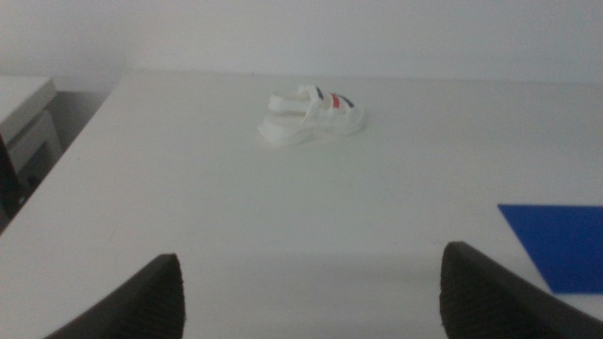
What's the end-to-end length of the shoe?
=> 4.1in
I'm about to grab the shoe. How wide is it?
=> 2.3in
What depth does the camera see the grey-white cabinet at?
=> 21.1in
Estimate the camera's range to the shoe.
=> 18.2in
